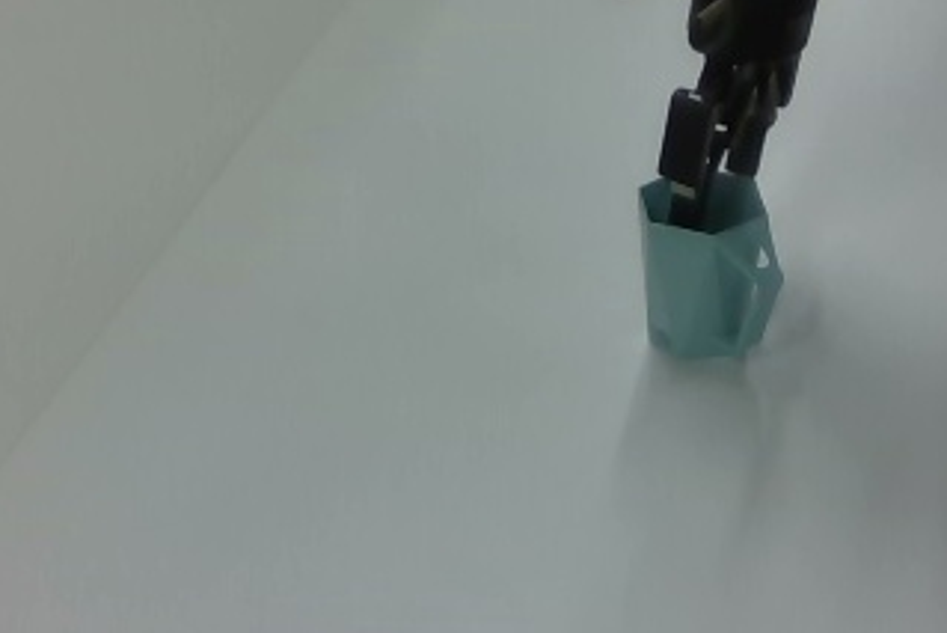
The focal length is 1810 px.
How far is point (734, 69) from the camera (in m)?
1.096
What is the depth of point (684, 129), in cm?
109.7
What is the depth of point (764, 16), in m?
1.071
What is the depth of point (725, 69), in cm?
109.6
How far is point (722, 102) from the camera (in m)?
1.110
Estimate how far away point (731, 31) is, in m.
1.083
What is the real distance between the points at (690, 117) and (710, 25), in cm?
5.7
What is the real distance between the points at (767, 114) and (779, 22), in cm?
11.0
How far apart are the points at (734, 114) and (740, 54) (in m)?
0.043
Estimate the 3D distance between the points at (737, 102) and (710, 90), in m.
0.033
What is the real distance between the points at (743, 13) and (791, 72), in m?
0.121
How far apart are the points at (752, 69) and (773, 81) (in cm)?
2.4
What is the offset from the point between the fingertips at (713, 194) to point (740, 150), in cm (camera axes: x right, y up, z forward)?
2.1, 3.1, 1.7
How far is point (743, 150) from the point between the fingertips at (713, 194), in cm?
4.2
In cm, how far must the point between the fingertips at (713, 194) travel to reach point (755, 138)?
4.8
